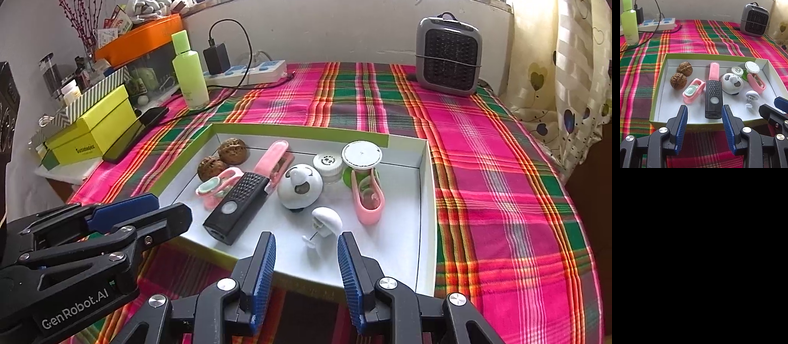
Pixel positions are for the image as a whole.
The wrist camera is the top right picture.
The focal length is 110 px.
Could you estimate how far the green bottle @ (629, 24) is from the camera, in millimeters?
Around 244 millimeters.
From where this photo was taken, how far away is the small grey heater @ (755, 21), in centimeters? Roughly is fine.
Around 37 centimeters.
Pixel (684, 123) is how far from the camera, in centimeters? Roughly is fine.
Around 10 centimeters.
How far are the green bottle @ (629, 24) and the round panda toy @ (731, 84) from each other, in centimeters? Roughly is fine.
Around 32 centimeters.
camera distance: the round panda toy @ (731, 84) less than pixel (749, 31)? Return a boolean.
True
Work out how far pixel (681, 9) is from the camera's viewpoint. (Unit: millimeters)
Around 489 millimeters.
